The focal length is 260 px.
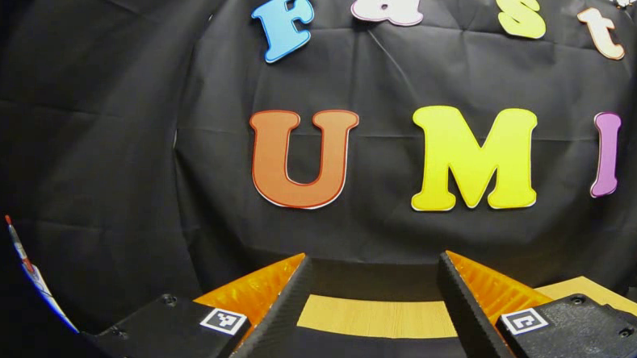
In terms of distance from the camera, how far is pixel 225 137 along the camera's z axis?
31.87 inches

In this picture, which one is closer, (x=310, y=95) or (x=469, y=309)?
(x=469, y=309)

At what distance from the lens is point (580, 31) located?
379mm

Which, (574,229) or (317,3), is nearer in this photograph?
(574,229)

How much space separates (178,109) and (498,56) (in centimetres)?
110.1

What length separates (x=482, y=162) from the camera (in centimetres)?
56.6

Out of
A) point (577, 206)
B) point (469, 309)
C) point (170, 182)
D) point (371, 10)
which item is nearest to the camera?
point (469, 309)

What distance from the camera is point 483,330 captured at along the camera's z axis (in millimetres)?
64

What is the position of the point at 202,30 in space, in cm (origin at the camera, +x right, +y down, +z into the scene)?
(-51.2, -63.0, 79.7)

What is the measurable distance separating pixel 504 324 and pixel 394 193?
624 mm

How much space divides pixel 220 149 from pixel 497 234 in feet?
2.891

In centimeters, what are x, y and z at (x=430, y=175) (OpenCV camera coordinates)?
(28.4, -0.7, 61.4)

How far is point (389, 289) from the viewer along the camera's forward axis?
2.324ft

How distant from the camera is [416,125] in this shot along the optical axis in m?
0.618

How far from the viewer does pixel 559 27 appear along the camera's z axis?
0.420 m

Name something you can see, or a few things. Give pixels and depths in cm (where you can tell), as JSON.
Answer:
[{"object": "jeans", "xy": [375, 350]}, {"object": "black cloth wall", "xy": [109, 140]}, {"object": "light wooden table", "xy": [375, 315], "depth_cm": 64.8}]

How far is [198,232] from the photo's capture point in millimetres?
886

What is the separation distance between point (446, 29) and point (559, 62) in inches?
15.46
